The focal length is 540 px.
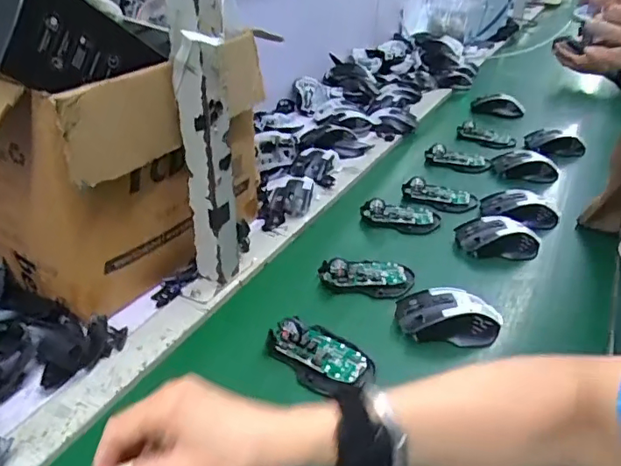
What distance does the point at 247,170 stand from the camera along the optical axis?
0.743 m

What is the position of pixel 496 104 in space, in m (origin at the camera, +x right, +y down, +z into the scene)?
(0.415, -0.287, 1.213)

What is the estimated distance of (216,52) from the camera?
518 mm

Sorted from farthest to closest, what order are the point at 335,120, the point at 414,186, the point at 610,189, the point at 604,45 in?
the point at 335,120
the point at 414,186
the point at 610,189
the point at 604,45

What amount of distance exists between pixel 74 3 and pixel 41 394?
35.5 centimetres

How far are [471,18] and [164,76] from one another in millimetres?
1509

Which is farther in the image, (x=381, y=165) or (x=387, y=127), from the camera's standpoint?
(x=387, y=127)

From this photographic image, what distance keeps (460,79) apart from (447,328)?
3.321ft

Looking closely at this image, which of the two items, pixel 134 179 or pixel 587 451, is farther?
pixel 134 179

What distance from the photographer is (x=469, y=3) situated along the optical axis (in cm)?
169.9

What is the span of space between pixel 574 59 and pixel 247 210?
45.40 inches

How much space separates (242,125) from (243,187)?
10.9cm

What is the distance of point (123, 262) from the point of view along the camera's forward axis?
0.592 meters

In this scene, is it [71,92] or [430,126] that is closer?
[71,92]

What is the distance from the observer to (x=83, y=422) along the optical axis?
48.2cm

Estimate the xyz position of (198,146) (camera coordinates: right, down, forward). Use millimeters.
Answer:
(-117, -90, 567)

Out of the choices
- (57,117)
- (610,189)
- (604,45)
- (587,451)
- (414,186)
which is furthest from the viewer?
(414,186)

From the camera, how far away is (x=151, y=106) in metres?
0.545

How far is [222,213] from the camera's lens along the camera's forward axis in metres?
0.616

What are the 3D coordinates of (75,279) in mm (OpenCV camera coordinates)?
(-244, 49, 564)

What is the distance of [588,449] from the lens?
0.340 meters

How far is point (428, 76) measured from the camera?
55.92 inches

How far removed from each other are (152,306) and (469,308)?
1.172 feet
